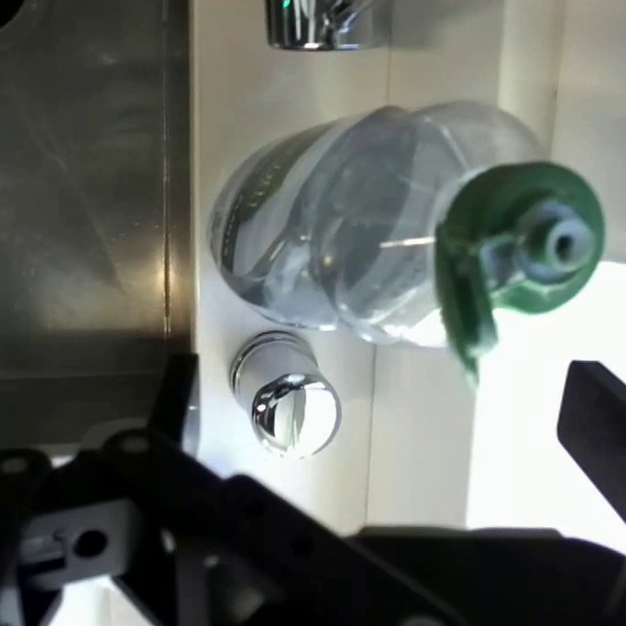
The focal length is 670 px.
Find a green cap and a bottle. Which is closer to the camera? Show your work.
Green cap: pixel (520, 230), depth ≈ 12.0 cm
Bottle: pixel (401, 221), depth ≈ 14.7 cm
Compare the depths: 12.0 < 14.7
Answer: green cap
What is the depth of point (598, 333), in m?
0.27
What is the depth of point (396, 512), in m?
0.34
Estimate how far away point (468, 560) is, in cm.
9.1
